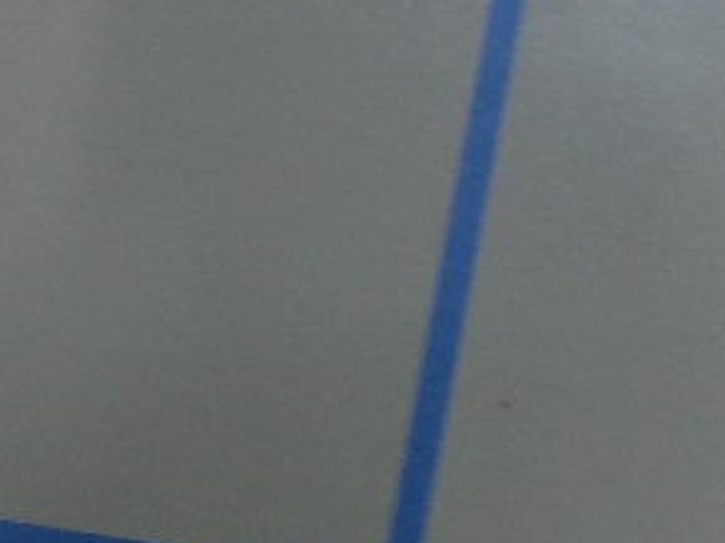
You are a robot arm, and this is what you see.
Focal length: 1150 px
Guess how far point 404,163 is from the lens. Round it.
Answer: 0.34 m.
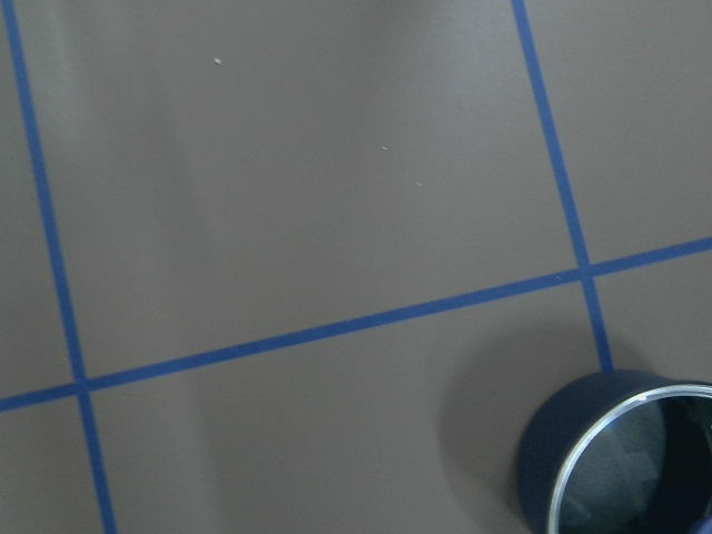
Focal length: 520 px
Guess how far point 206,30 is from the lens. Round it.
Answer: 0.41 m.
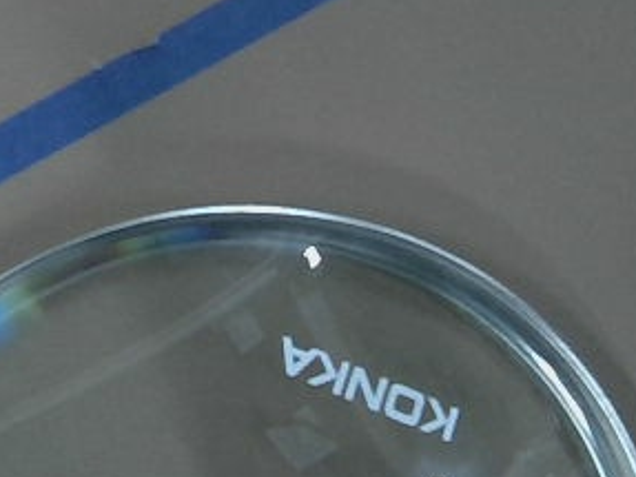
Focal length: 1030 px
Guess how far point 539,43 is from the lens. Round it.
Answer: 0.21 m.
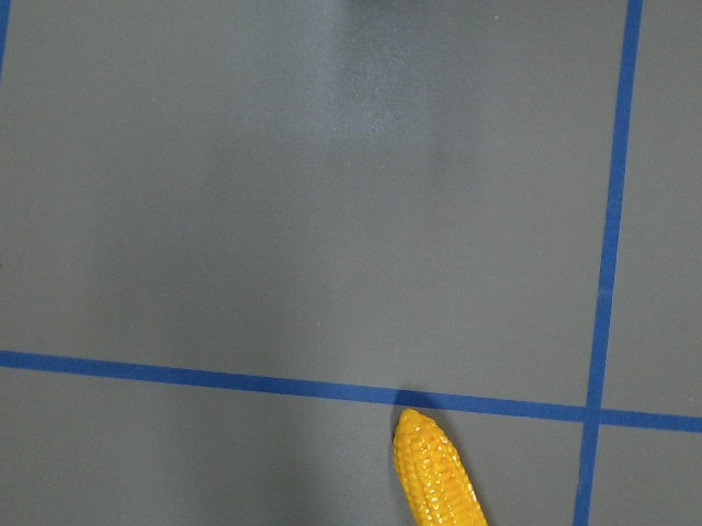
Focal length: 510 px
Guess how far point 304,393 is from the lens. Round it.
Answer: 0.32 m.
